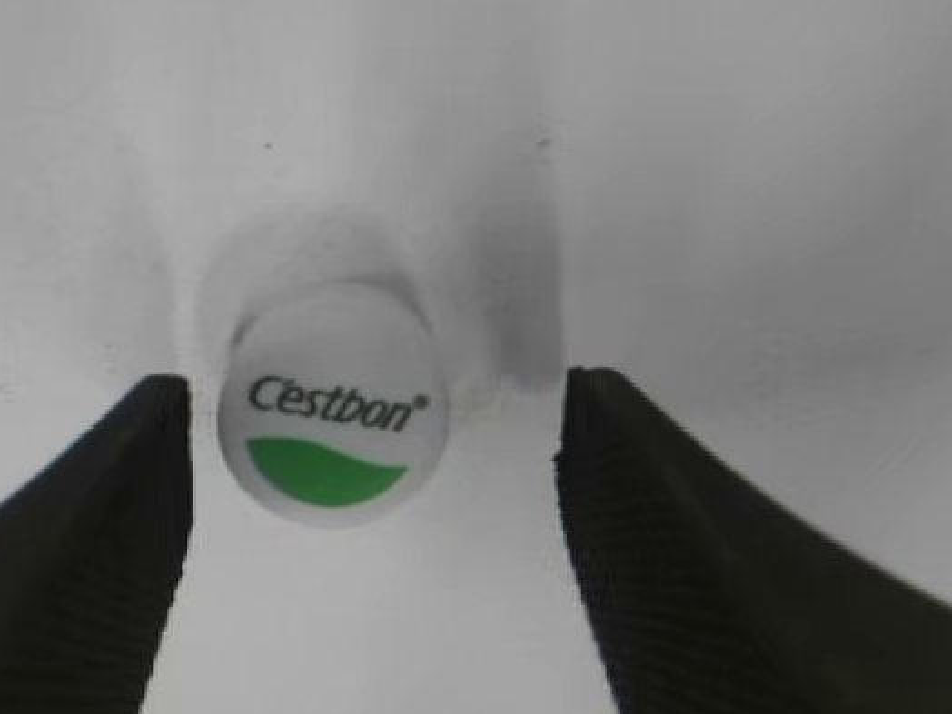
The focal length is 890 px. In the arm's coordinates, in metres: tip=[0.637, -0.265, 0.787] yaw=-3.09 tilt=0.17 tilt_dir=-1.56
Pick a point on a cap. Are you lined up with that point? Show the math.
Cap: at (327, 424)
Where the gripper would land: (381, 440)
Error right in the picture ≈ -0.007 m
Error up in the picture ≈ 0.008 m
Picture right, in the arm's axes = (cos(yaw), sin(yaw)) = (cos(-3.09), sin(-3.09)) = (-0.999, -0.052)
Picture up, in the arm's axes = (-sin(yaw), cos(yaw)) = (0.052, -0.999)
Move = error right · picture right + error up · picture up = -0.007 · (-0.999, -0.052) + 0.008 · (0.052, -0.999) = (0.007, -0.008) m
Target = tip + move = (0.637, -0.265) + (0.007, -0.008) = (0.644, -0.273) m
Distance to move = √(0.007² + (-0.008)²) = 0.011 m
Lined up (within 0.02 m)? 0.011 < 0.02, so yes
